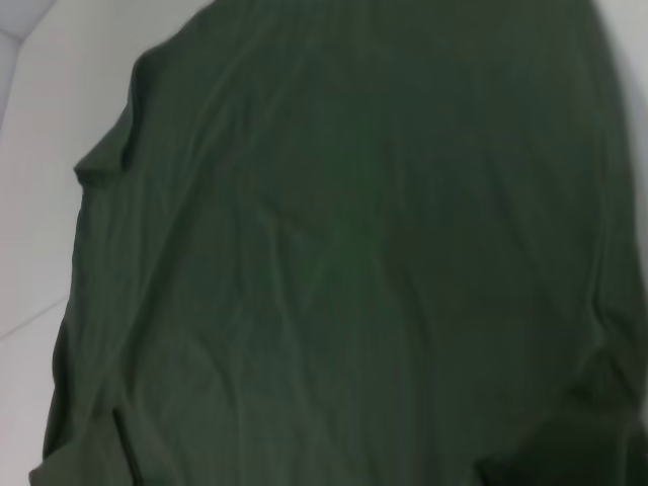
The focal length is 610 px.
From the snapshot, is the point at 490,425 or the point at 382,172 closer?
the point at 490,425

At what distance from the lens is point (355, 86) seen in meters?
0.395

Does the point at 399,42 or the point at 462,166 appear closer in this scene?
the point at 462,166

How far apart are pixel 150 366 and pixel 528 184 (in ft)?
0.997

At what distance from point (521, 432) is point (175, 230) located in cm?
33.1

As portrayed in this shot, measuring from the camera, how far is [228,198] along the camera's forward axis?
1.497ft

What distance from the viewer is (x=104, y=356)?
0.505 meters

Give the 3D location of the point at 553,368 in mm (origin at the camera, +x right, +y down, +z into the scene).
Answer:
(88, 49, 245)

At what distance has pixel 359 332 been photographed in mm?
323

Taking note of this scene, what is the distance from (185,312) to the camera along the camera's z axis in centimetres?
44.5

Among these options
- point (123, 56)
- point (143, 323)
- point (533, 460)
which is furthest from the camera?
point (123, 56)

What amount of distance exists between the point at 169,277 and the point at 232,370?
0.121 m

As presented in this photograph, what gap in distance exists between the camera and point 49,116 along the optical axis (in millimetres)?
824

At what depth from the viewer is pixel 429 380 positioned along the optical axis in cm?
28.4

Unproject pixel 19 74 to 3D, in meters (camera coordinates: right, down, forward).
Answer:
(-0.501, -0.277, 1.001)

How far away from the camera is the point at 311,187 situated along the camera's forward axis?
1.287 feet

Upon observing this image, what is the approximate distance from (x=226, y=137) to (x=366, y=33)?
5.66 inches

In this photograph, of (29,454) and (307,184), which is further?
(29,454)

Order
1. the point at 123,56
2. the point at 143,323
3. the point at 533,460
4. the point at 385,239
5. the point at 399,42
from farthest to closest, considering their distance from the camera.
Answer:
the point at 123,56 > the point at 143,323 > the point at 399,42 > the point at 385,239 > the point at 533,460

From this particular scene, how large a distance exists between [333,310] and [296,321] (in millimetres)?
30

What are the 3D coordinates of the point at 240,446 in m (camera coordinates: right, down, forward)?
(-0.052, 0.116, 0.359)

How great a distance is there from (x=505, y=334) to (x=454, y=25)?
0.184 metres

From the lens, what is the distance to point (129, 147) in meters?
0.607
